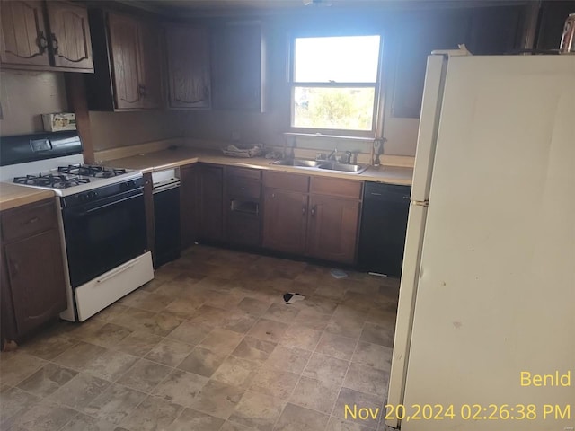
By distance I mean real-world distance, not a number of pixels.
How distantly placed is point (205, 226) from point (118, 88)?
1460mm

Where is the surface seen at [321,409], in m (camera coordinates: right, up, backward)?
(0.17, -0.96, -1.97)

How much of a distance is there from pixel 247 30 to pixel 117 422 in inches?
128

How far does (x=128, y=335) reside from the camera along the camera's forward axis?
8.26 feet

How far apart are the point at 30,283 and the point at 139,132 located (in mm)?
2000

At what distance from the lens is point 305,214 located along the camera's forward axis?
11.5ft

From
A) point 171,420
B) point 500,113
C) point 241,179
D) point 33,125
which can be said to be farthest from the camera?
point 241,179

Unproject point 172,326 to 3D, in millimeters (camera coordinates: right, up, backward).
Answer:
(-762, -733, -2631)

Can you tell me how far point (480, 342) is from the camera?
1572mm

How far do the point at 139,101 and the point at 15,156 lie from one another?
44.1 inches

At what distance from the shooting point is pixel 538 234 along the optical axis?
1.40m

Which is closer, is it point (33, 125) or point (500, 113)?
point (500, 113)

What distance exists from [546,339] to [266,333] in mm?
1591

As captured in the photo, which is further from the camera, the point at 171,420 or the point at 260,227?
the point at 260,227

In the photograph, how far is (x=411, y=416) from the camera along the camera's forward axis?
69.7 inches

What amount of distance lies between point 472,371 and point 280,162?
262cm

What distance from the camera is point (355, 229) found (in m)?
3.34

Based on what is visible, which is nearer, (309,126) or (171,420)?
(171,420)

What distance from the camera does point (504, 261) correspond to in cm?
147

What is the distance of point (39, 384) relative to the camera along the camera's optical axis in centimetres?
208

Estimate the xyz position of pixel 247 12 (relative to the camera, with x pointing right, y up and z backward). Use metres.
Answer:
(-0.38, 1.92, -3.76)

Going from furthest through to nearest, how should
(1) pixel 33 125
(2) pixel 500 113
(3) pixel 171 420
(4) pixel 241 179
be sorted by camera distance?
(4) pixel 241 179 → (1) pixel 33 125 → (3) pixel 171 420 → (2) pixel 500 113

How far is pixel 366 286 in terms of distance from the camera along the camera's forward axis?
324cm
